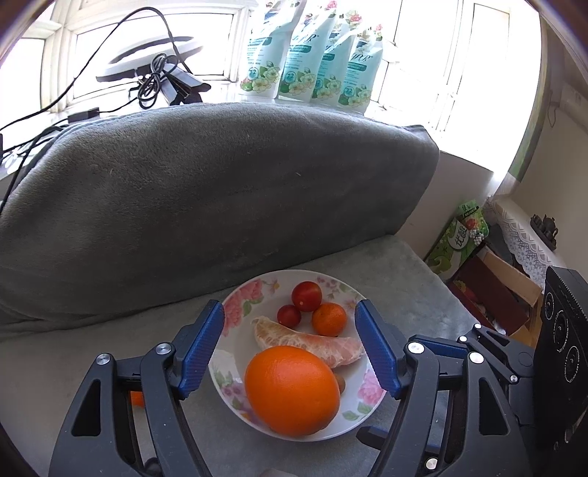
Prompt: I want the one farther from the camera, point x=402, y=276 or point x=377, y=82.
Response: point x=377, y=82

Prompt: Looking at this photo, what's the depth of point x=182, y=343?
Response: 7.7 centimetres

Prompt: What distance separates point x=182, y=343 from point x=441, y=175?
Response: 49.1 centimetres

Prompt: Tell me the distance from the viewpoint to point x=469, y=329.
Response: 24.8 centimetres

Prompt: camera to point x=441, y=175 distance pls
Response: 36.9 centimetres

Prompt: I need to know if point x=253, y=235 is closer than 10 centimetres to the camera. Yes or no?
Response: no

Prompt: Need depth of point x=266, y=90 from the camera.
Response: 28.7 centimetres

